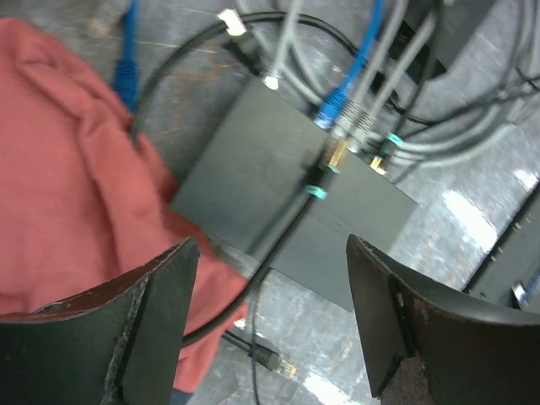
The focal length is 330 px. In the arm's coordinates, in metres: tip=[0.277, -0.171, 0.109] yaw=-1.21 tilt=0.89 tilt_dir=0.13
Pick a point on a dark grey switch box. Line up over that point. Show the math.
Dark grey switch box: pixel (240, 193)
Going straight down, the gripper lands at: (243, 230)
Gap right in the image ~ -0.003 m
Gap up in the image ~ 0.024 m
Image right, in the arm's axes = (cos(yaw), sin(yaw)) = (cos(-1.21), sin(-1.21)) = (0.353, -0.936)
Image up, in the arm's axes = (-sin(yaw), cos(yaw)) = (0.936, 0.353)
Move = gap right * image right + gap up * image up = -0.003 * (0.353, -0.936) + 0.024 * (0.936, 0.353) = (0.021, 0.011) m
Target = tip + move = (0.277, -0.171) + (0.021, 0.011) = (0.298, -0.160) m
Length of the move = sqrt(0.021**2 + 0.011**2) = 0.024 m
Lined up already (within 0.02 m)? 0.024 >= 0.02, so no
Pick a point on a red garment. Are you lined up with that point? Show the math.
Red garment: pixel (87, 215)
Going straight down, the gripper lands at: (243, 230)
Gap right in the image ~ -0.093 m
Gap up in the image ~ 0.011 m
Image right, in the arm's axes = (cos(yaw), sin(yaw)) = (cos(-1.21), sin(-1.21)) = (0.353, -0.936)
Image up, in the arm's axes = (-sin(yaw), cos(yaw)) = (0.936, 0.353)
Move = gap right * image right + gap up * image up = -0.093 * (0.353, -0.936) + 0.011 * (0.936, 0.353) = (-0.023, 0.091) m
Target = tip + move = (0.277, -0.171) + (-0.023, 0.091) = (0.254, -0.080) m
Length of the move = sqrt((-0.023)**2 + 0.091**2) = 0.094 m
Lined up (within 0.02 m)? 0.094 >= 0.02, so no
